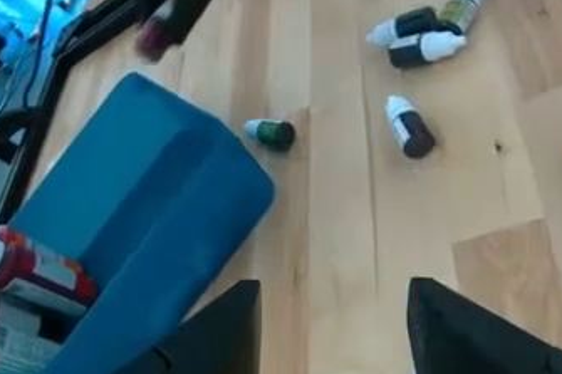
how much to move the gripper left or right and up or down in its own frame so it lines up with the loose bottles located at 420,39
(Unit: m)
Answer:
right by 0.071, up by 0.041
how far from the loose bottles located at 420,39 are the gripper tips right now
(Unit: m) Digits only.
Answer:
0.274
